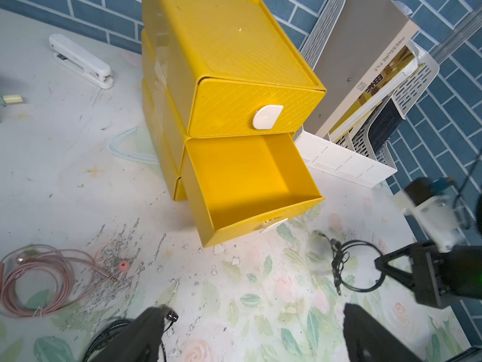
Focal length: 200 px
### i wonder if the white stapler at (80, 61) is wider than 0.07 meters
No.

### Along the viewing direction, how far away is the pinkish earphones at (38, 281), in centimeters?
I'd estimate 23.6 centimeters.

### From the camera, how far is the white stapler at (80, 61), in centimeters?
The white stapler at (80, 61) sits about 37.0 centimeters away.

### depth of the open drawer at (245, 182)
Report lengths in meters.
I'd estimate 0.323 meters.

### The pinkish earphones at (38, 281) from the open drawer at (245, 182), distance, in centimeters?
approx 27.8 centimeters

